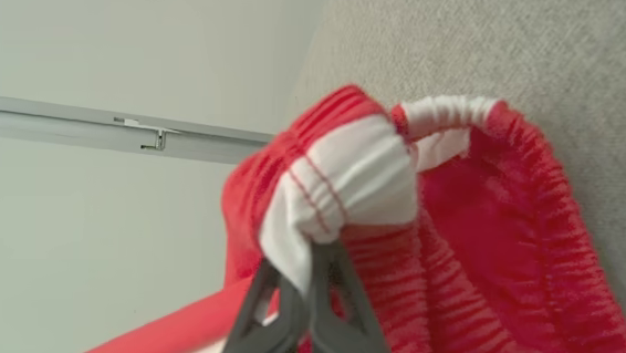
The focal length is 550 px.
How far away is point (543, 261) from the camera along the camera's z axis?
134mm

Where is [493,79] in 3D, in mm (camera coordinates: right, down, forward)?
(55, -29, 171)

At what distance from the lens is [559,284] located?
0.129 meters

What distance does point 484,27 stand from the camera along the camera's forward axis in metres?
0.177

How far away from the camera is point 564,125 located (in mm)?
142

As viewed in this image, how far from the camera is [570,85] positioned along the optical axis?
0.141 meters

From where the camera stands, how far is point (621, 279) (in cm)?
12.2

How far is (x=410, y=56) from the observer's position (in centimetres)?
22.4

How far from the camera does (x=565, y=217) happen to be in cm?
13.2

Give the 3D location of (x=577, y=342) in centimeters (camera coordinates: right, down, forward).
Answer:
(6.0, 3.8, 12.3)

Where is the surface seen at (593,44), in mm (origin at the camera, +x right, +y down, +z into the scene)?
(68, -32, 136)

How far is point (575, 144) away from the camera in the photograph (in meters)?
0.138
